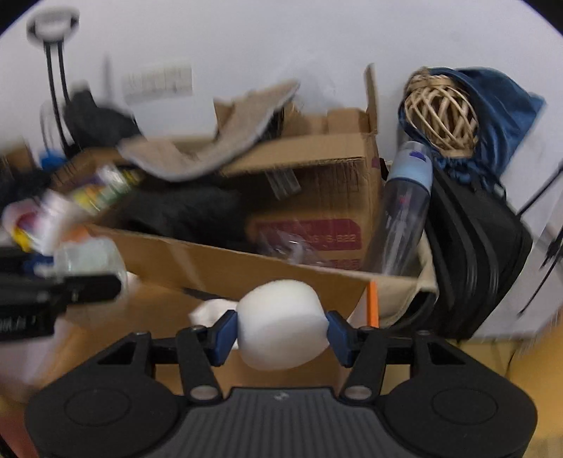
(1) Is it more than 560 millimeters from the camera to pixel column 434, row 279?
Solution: No
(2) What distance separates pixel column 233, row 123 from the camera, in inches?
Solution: ~14.9 inches
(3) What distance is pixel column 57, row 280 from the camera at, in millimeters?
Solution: ~119 millimeters
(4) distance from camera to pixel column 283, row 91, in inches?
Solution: ~16.1 inches
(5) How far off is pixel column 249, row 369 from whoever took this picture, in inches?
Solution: ~8.3 inches
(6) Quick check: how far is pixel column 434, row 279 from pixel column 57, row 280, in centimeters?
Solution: ~35.6 centimeters
